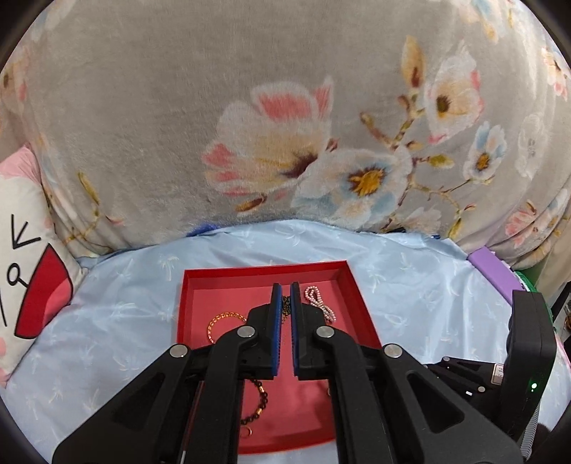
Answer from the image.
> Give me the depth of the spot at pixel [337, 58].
Its depth is about 0.20 meters.
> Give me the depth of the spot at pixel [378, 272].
Its depth is about 0.36 meters.
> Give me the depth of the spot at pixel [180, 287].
Its depth is about 0.32 meters.
